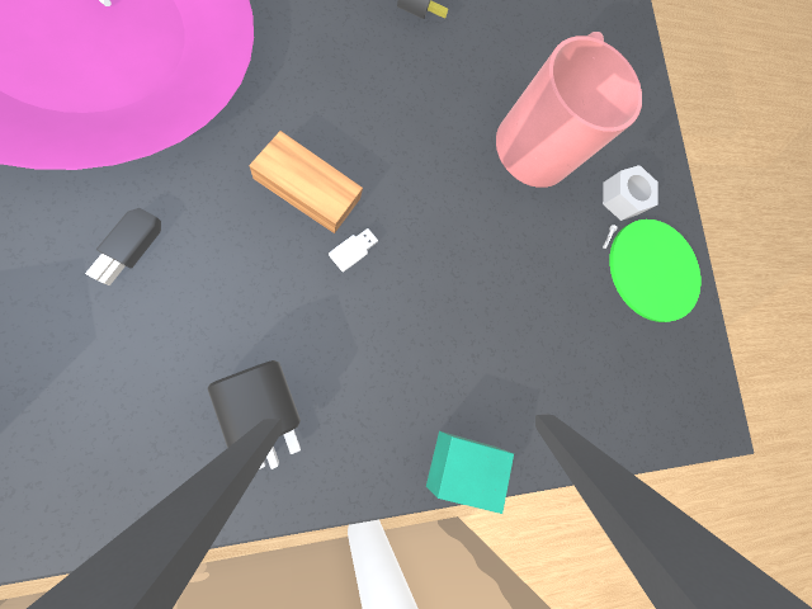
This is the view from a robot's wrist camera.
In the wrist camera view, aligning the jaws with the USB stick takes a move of 38 mm left and 60 mm up.
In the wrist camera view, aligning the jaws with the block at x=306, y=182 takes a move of 69 mm left and 106 mm up.
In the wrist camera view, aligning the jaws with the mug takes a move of 101 mm right and 144 mm up.
